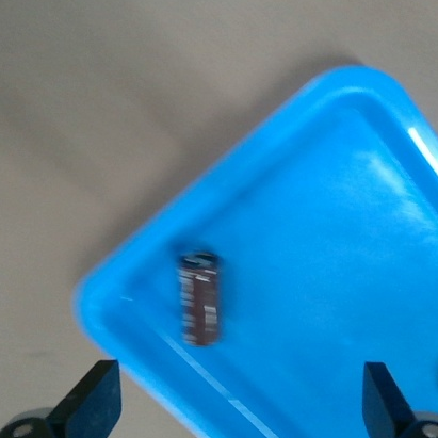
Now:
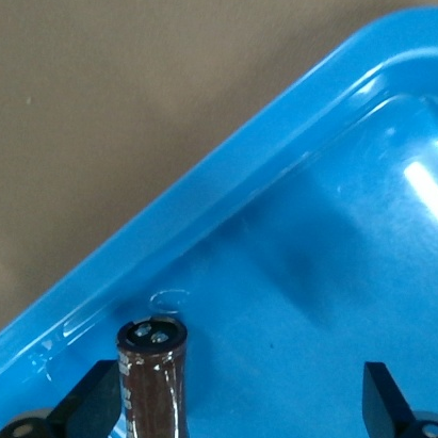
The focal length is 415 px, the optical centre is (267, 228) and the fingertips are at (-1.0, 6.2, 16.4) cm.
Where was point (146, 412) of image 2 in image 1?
[197, 308]
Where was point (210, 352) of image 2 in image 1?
[234, 275]
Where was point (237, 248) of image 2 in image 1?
[250, 207]
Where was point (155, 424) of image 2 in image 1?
[203, 316]
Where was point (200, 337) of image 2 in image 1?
[229, 265]
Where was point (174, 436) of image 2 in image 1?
[215, 325]
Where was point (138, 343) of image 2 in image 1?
[191, 265]
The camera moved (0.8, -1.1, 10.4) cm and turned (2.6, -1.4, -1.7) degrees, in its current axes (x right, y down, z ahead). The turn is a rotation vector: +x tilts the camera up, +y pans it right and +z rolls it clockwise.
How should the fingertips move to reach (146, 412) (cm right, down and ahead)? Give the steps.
In image 1: (197, 308)
Lens distortion: small
Without the rotation = (197, 308) rotated by (-2.6, 1.4, 1.7) degrees = (204, 325)
Shift in y = 325 - 412 = -87 px
Pixels from centre = 325 - 228 = 97 px
Depth = (focal length * move down - pixels from centre * move ahead) / shift = (415 * (-1.1) - 97 * 10.4) / (-87) = (-456.5 - 1008.8) / (-87) = -1465.3 / (-87) = 16.8 cm
Right of the camera = (x - centre x) * depth / focal length = (146 - 267) * 16.8 / 415 = -4.9 cm
Down from the camera = (y - centre y) * depth / focal length = (412 - 228) * 16.8 / 415 = 7.4 cm
From the fingertips = (right, down, depth) - fingertips = (-4.9, 7.4, 16.8) - (-1.0, 6.2, 16.4) = (-3.9, 1.2, 0.4) cm
Between the fingers? maybe
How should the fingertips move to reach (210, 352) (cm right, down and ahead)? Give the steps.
In image 1: (234, 275)
Lens distortion: small
Without the rotation = (234, 275) rotated by (-2.6, 1.4, 1.7) degrees = (242, 293)
Shift in y = 293 - 352 = -59 px
Pixels from centre = 293 - 228 = 65 px
Depth = (focal length * move down - pixels from centre * move ahead) / shift = (415 * (-1.1) - 65 * 10.4) / (-59) = (-456.5 - 676) / (-59) = -1132.5 / (-59) = 19.2 cm
Right of the camera = (x - centre x) * depth / focal length = (210 - 267) * 19.2 / 415 = -2.6 cm
Down from the camera = (y - centre y) * depth / focal length = (352 - 228) * 19.2 / 415 = 5.7 cm
From the fingertips = (right, down, depth) - fingertips = (-2.6, 5.7, 19.2) - (-1.0, 6.2, 16.4) = (-1.6, -0.5, 2.8) cm
Between the fingers? no
